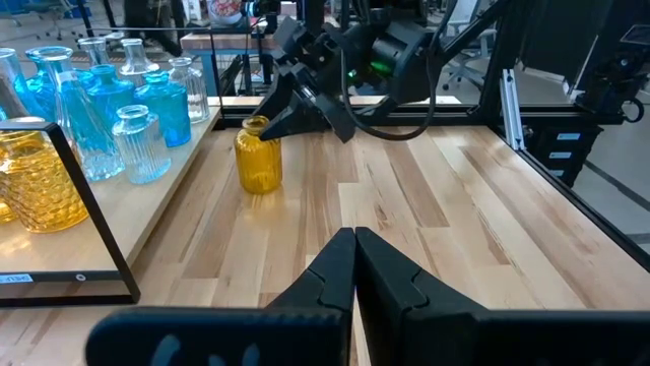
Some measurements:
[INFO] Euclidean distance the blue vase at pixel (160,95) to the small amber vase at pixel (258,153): 16 centimetres
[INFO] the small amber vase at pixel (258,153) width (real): 6 centimetres
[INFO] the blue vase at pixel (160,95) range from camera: 44 centimetres
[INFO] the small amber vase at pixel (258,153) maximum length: 10 centimetres
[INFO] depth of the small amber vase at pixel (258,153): 43 centimetres
